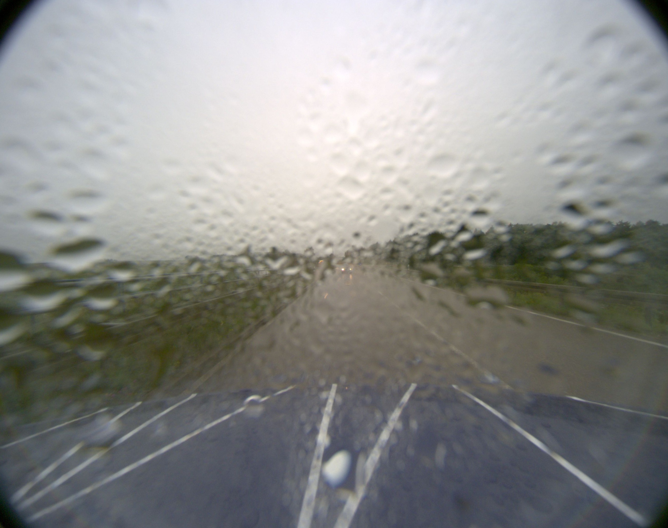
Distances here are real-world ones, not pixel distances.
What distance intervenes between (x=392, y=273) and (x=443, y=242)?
28.8 feet

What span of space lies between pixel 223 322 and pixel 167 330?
2.50 m

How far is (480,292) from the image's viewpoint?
1114 centimetres

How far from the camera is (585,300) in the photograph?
6090 mm

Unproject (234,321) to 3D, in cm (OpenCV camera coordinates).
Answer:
(-273, 150, 637)

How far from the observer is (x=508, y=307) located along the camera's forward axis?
27.4ft

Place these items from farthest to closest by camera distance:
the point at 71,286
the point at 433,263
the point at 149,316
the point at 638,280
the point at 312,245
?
the point at 312,245, the point at 433,263, the point at 638,280, the point at 149,316, the point at 71,286

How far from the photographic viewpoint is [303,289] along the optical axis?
48.3 feet

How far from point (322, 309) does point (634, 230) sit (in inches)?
4798

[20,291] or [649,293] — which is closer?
[20,291]

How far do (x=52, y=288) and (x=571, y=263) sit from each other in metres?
101

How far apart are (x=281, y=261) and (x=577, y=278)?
85.1m

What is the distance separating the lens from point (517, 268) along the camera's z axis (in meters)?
72.5

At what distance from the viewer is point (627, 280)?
10895 mm

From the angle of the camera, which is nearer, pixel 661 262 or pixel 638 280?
pixel 638 280

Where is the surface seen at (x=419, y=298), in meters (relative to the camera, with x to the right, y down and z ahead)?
(3.86, 1.45, 10.70)

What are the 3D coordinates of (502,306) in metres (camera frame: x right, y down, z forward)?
(6.02, 1.45, 8.46)

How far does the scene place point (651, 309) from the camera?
16.0 feet

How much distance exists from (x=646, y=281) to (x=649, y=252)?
107m

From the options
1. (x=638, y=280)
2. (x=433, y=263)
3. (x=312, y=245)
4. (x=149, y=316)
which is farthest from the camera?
(x=312, y=245)

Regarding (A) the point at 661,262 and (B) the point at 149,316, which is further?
(A) the point at 661,262

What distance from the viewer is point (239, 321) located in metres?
6.23

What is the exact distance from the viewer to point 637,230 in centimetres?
7744
